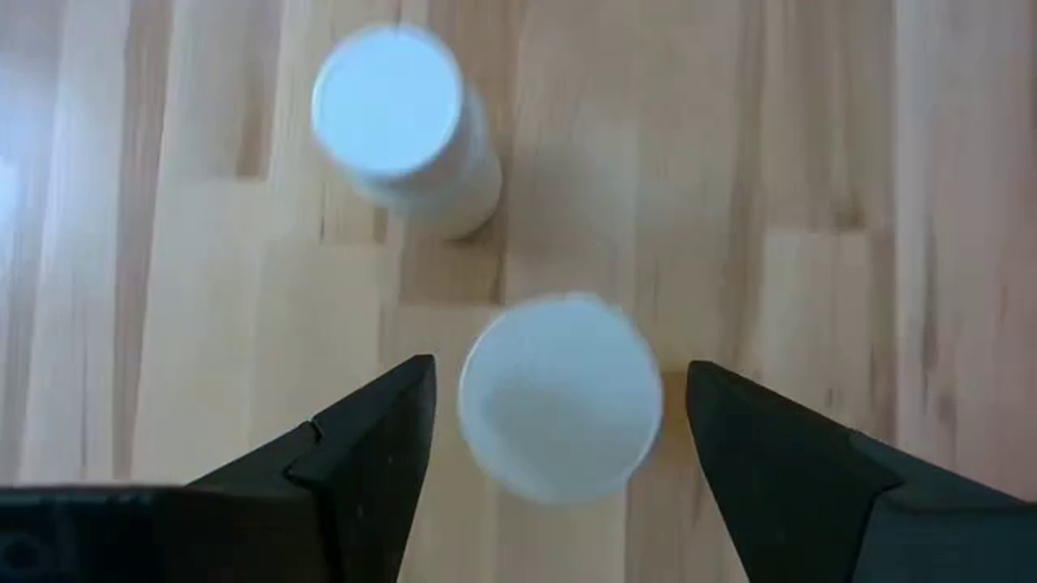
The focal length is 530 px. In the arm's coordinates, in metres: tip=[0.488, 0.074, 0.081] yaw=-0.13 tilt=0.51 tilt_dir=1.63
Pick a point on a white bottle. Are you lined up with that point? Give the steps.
White bottle: pixel (401, 130)
Spot straight below the gripper: (571, 387)
Gap right in the image ≈ -0.037 m
Gap up in the image ≈ 0.057 m
Image right, in the arm's axes = (cos(yaw), sin(yaw)) = (cos(-0.13), sin(-0.13)) = (0.992, -0.130)
Image up, in the arm's axes = (-sin(yaw), cos(yaw)) = (0.130, 0.992)
Move = gap right × image right + gap up × image up = -0.037 × (0.992, -0.130) + 0.057 × (0.130, 0.992) = (-0.029, 0.061) m
Target = tip + move = (0.488, 0.074) + (-0.029, 0.061) = (0.459, 0.135) m
Distance to move = √((-0.029)² + 0.061²) = 0.068 m
Lined up (within 0.02 m)? 0.068 ≥ 0.02, so no
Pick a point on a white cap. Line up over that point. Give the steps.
White cap: pixel (391, 81)
Spot straight below the gripper: (571, 387)
Gap right in the image ≈ -0.039 m
Gap up in the image ≈ 0.068 m
Image right, in the arm's axes = (cos(yaw), sin(yaw)) = (cos(-0.13), sin(-0.13)) = (0.992, -0.130)
Image up, in the arm's axes = (-sin(yaw), cos(yaw)) = (0.130, 0.992)
Move = gap right × image right + gap up × image up = -0.039 × (0.992, -0.130) + 0.068 × (0.130, 0.992) = (-0.030, 0.073) m
Target = tip + move = (0.488, 0.074) + (-0.030, 0.073) = (0.458, 0.147) m
Distance to move = √((-0.030)² + 0.073²) = 0.079 m
Lined up before moving (within 0.02 m)? 0.079 ≥ 0.02, so no
